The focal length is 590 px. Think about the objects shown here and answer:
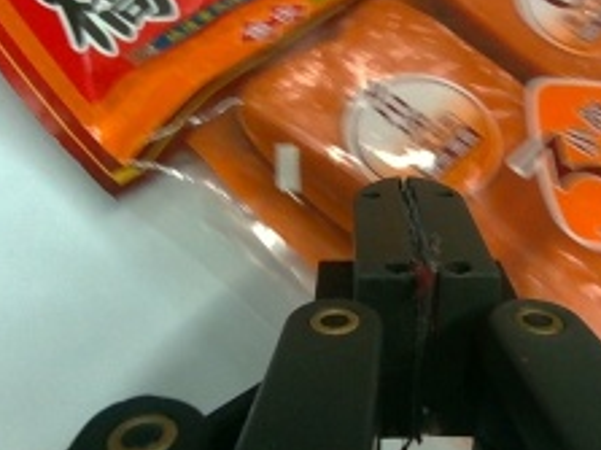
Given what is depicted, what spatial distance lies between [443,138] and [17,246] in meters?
0.100

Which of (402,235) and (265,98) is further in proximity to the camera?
(265,98)

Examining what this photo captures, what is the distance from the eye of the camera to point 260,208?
0.445 feet

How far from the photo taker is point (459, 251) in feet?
0.255

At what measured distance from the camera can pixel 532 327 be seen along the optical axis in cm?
6.9

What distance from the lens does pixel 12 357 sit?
130mm

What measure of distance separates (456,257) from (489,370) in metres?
0.015

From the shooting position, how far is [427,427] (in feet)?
0.256

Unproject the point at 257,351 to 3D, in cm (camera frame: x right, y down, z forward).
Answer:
(-0.9, 2.8, 13.3)

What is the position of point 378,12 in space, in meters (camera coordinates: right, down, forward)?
(0.021, -0.058, 0.157)

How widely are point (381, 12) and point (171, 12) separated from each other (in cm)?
5.6

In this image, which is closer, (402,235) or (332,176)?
(402,235)

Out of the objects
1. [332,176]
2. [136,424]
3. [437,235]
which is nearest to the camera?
[136,424]

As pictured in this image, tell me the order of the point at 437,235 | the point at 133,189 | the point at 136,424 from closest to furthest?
the point at 136,424, the point at 437,235, the point at 133,189

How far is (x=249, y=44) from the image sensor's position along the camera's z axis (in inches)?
6.00

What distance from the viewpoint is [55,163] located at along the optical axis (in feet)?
0.492

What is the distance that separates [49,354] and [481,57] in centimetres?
12.5

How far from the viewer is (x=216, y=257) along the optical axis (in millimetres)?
142

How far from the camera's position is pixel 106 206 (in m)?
0.146

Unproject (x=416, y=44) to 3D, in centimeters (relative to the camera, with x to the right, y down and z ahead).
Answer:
(3.1, -4.7, 15.1)

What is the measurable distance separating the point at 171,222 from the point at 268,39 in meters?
0.054

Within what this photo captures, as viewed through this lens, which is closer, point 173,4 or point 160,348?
point 160,348
